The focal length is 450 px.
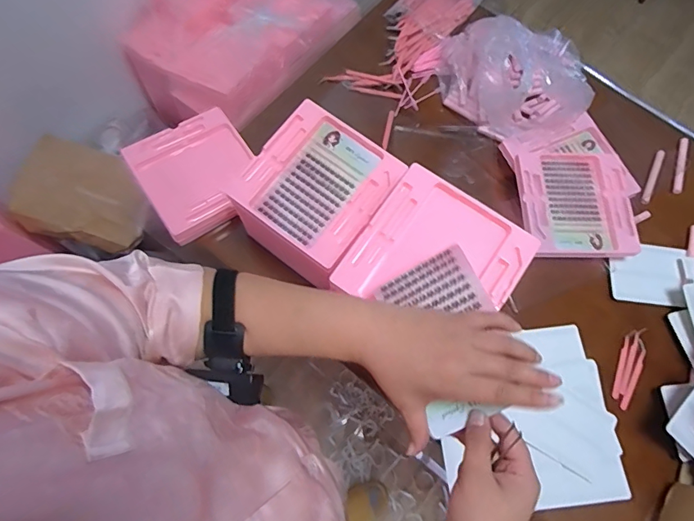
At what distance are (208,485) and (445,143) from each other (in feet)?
2.524

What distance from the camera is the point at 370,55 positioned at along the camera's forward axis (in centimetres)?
93.4

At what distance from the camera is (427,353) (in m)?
0.394

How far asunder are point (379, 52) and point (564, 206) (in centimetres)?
48.6

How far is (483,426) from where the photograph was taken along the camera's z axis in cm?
40.6

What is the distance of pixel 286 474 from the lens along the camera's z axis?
38.5 centimetres

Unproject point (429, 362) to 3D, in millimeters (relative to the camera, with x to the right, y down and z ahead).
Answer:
(72, 89, 392)

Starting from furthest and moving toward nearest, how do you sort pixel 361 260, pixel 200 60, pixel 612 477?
pixel 200 60 > pixel 612 477 > pixel 361 260

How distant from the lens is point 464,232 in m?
0.568

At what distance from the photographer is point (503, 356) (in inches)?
15.58

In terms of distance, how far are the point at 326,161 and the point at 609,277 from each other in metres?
0.546

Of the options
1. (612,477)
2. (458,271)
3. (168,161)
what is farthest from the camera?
(168,161)

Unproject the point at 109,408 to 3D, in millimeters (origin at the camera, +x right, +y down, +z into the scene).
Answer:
(-144, 90, 273)

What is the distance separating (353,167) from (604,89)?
0.624m

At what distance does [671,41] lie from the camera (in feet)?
6.797

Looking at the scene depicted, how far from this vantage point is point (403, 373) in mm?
399

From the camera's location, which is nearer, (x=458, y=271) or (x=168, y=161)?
(x=458, y=271)

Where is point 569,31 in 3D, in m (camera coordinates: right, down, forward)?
(1.071, -1.098, 2.153)

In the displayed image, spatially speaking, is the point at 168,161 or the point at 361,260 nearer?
the point at 361,260

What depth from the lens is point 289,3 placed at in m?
1.175

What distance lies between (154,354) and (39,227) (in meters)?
1.066

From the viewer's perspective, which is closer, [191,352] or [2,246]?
[191,352]

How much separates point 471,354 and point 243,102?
923 millimetres
